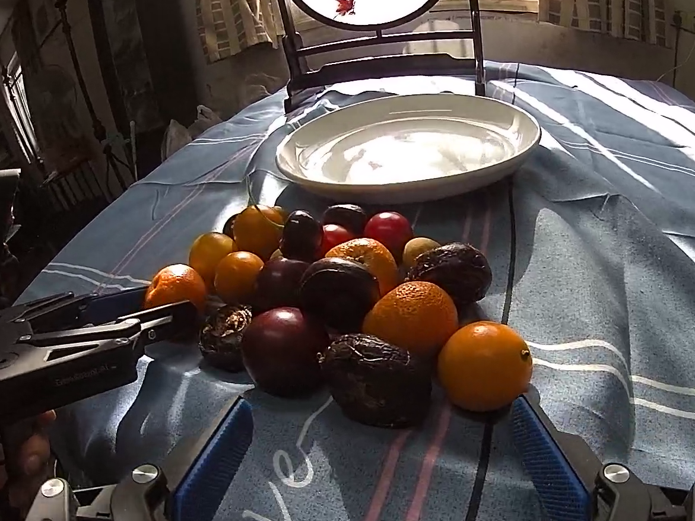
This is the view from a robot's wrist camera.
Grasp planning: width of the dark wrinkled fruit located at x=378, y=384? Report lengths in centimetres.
about 4.7 cm

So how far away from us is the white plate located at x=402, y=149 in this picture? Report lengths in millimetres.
about 355 mm

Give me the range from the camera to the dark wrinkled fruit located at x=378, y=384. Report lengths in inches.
about 5.2 in

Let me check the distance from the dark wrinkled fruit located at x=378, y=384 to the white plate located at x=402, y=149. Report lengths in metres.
about 0.291 m

